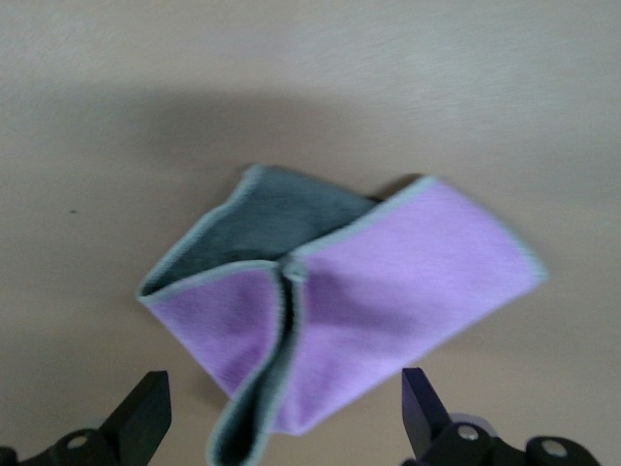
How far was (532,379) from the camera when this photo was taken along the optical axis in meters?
0.228

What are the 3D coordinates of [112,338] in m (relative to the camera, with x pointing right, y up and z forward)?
(-0.119, -0.063, 0.236)

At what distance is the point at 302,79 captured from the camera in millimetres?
183

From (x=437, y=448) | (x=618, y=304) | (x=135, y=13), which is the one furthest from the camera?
(x=618, y=304)

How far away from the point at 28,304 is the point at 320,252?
0.178m

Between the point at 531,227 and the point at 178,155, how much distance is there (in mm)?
183

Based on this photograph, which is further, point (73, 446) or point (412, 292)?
point (412, 292)

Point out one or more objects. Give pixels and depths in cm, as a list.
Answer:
- towel (331,321): 21.0 cm

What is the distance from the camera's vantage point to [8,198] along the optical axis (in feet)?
0.694

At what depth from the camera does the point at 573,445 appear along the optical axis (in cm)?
9.5

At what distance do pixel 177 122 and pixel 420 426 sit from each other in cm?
16.7

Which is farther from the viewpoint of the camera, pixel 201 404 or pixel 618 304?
pixel 201 404

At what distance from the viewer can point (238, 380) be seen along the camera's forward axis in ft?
0.737

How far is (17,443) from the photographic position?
0.268m

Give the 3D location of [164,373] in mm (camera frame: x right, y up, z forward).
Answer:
(-54, -52, 146)

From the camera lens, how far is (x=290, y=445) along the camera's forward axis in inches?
10.01

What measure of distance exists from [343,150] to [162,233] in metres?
0.106

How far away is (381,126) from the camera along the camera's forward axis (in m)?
0.188
